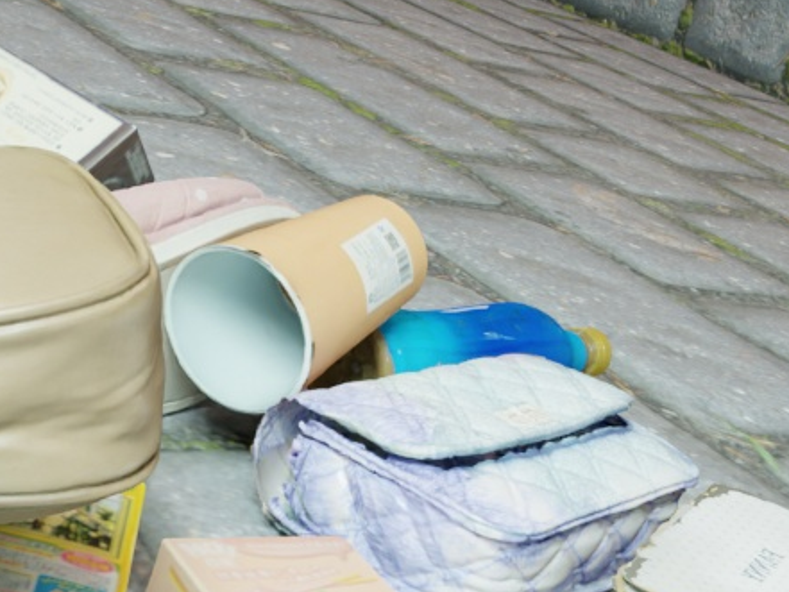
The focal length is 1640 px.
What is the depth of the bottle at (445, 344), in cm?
89.8
